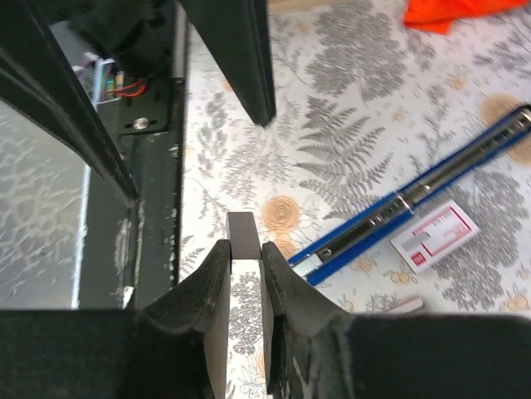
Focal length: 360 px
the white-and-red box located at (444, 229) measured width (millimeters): 38
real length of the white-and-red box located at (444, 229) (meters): 0.068
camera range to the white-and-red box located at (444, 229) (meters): 0.326
